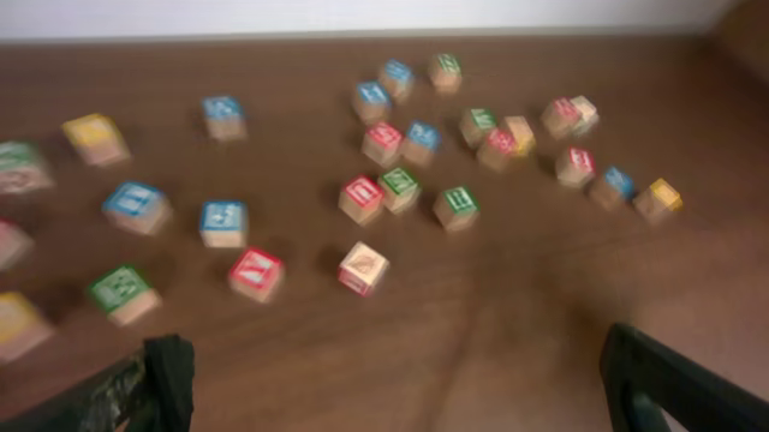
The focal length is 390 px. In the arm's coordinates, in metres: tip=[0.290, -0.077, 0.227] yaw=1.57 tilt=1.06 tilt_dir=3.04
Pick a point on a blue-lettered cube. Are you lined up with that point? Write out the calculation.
Blue-lettered cube: at (225, 216)
Spot straight below the gripper: below the image
Gap right in the image ≈ -0.103 m
Gap up in the image ≈ 0.164 m
Image right, in the arm's axes = (cos(yaw), sin(yaw)) = (cos(1.57), sin(1.57)) = (0.001, 1.000)
Image up, in the arm's axes = (-sin(yaw), cos(yaw)) = (-1.000, 0.001)
Move = gap right × image right + gap up × image up = -0.103 × (0.001, 1.000) + 0.164 × (-1.000, 0.001) = (-0.164, -0.103) m
Target = tip + move = (0.290, -0.077) + (-0.164, -0.103) = (0.126, -0.180) m
Length of the move = √((-0.164)² + (-0.103)²) = 0.194 m
Lined up (within 0.02 m)? 0.194 ≥ 0.02, so no
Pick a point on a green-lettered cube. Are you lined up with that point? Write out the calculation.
Green-lettered cube: at (399, 185)
Spot straight below the gripper: below the image
Gap right in the image ≈ 0.053 m
Gap up in the image ≈ 0.224 m
Image right, in the arm's axes = (cos(yaw), sin(yaw)) = (cos(1.57), sin(1.57)) = (0.001, 1.000)
Image up, in the arm's axes = (-sin(yaw), cos(yaw)) = (-1.000, 0.001)
Move = gap right × image right + gap up × image up = 0.053 × (0.001, 1.000) + 0.224 × (-1.000, 0.001) = (-0.224, 0.053) m
Target = tip + move = (0.290, -0.077) + (-0.224, 0.053) = (0.066, -0.024) m
Length of the move = √((-0.224)² + 0.053²) = 0.230 m
Lined up (within 0.02 m)? 0.230 ≥ 0.02, so no
